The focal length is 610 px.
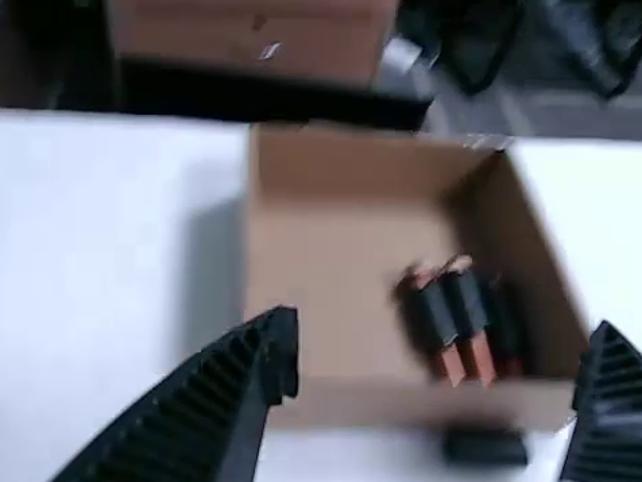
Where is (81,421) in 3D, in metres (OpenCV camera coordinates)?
(-0.099, 0.075, 0.258)

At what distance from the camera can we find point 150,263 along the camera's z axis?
12.40 inches

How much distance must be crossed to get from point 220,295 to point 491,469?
0.493 feet

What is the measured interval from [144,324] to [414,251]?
0.152 metres

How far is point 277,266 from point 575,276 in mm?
176

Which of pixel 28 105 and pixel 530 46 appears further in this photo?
pixel 530 46

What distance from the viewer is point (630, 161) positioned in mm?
444

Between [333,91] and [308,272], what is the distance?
656mm

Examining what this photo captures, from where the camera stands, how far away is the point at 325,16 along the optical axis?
1174 mm

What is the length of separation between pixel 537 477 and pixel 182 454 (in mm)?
228

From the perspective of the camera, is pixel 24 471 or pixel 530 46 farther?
pixel 530 46

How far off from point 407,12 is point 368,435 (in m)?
1.977

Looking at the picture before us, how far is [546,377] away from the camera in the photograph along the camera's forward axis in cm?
28.4

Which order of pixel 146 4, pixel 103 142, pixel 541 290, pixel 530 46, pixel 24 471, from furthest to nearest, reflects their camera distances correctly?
1. pixel 530 46
2. pixel 146 4
3. pixel 103 142
4. pixel 541 290
5. pixel 24 471

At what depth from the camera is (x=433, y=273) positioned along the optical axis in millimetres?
331

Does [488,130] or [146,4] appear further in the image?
[488,130]

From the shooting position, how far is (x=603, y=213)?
1.309ft

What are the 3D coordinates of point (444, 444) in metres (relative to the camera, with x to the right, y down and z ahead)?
(0.055, 0.091, 0.274)

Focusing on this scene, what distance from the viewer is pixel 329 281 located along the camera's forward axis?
0.326m

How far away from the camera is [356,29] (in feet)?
3.956

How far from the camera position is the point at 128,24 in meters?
1.116

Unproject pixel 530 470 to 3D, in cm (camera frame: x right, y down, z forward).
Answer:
(9.3, 10.2, 27.4)

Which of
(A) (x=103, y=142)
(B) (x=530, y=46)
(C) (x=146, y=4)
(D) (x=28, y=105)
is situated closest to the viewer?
(A) (x=103, y=142)
